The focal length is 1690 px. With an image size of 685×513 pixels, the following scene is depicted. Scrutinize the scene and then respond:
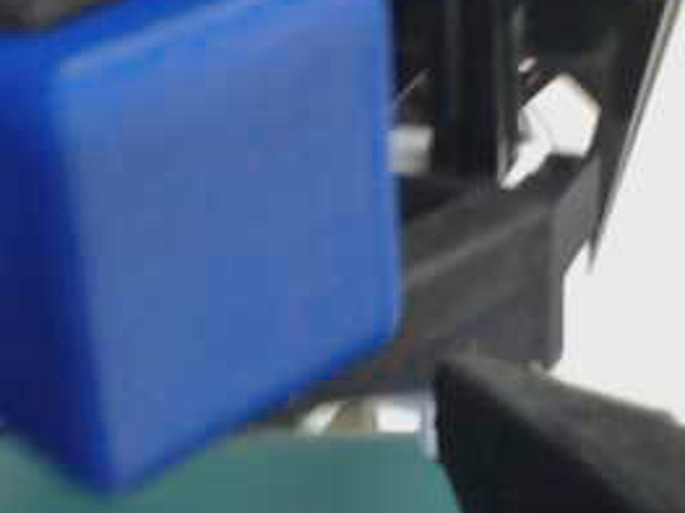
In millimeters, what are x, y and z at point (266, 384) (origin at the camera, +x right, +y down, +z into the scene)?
(-6, 11, 139)

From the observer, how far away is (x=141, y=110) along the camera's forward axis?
12.4 centimetres

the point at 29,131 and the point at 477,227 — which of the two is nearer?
the point at 29,131

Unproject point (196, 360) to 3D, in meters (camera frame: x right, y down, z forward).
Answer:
(-0.011, 0.008, 0.133)

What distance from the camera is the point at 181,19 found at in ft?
0.42

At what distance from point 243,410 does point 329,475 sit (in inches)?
25.28

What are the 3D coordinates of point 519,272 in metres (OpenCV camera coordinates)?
(0.019, 0.002, 0.187)

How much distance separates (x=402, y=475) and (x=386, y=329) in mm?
630

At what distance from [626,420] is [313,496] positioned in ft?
2.10

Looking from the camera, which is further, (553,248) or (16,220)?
(553,248)

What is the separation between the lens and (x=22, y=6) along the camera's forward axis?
126 mm

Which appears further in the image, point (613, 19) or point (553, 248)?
point (613, 19)

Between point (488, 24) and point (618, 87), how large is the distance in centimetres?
2.9

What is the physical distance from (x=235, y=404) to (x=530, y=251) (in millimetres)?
59

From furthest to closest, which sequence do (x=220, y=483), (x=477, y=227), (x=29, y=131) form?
(x=220, y=483) → (x=477, y=227) → (x=29, y=131)

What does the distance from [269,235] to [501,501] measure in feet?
0.11

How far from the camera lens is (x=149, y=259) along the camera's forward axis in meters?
0.13

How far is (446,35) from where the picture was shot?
0.661ft

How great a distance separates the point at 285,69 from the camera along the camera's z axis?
13.2 cm

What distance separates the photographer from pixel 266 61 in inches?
5.15

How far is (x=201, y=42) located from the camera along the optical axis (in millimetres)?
127

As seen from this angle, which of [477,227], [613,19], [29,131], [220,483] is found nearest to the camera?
[29,131]

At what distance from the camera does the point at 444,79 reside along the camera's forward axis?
0.665ft
